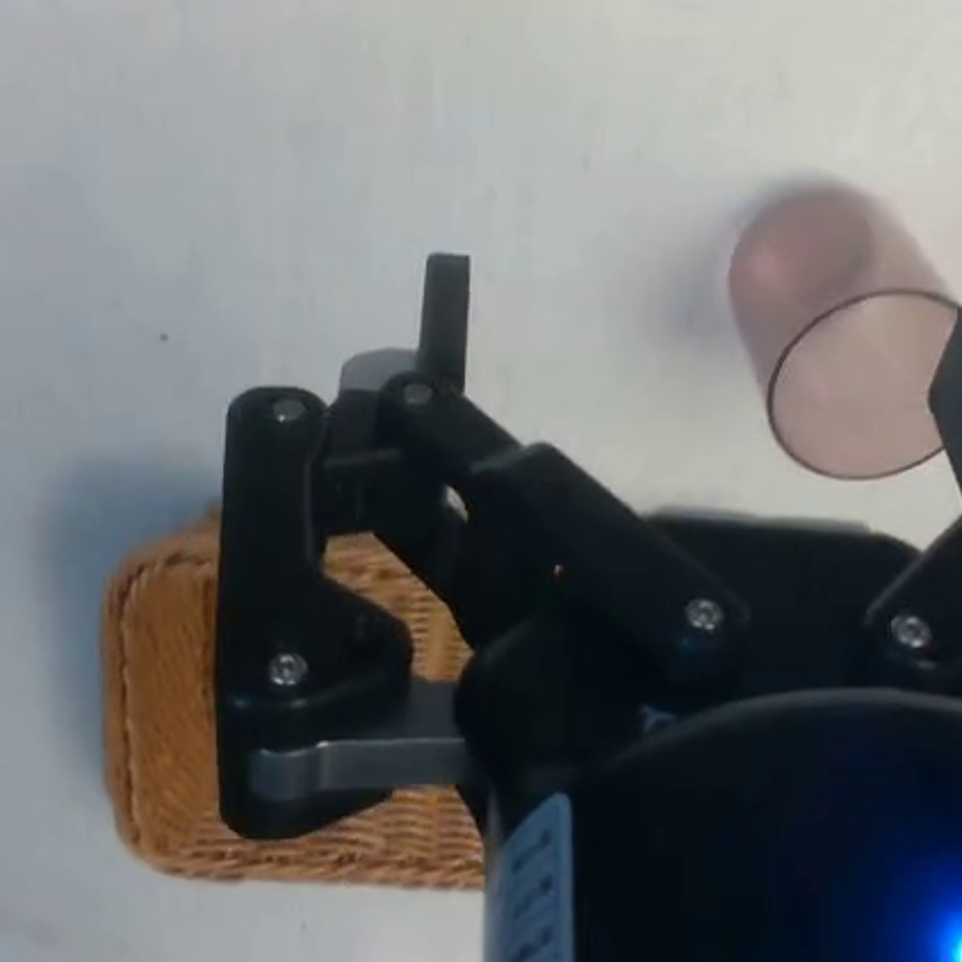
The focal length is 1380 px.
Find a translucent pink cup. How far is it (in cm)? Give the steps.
Pixel: (844, 308)
Opposite edges: (752, 360), (949, 295)
Size in pixels = √((949 − 752)² + (360 − 295)²) = 207 px
True size ≈ 6.3 cm
Depth = focal length × true size / size in pixels = 1380 × 6.3 / 207 = 42.0 cm
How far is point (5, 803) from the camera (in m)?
0.658
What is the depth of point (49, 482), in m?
0.552
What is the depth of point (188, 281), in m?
0.503
